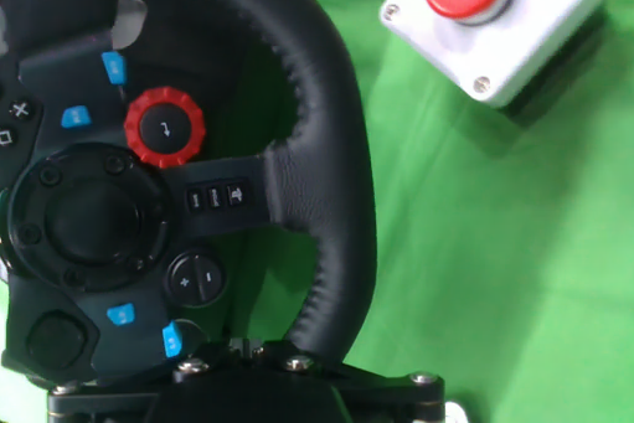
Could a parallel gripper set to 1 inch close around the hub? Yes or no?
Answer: no
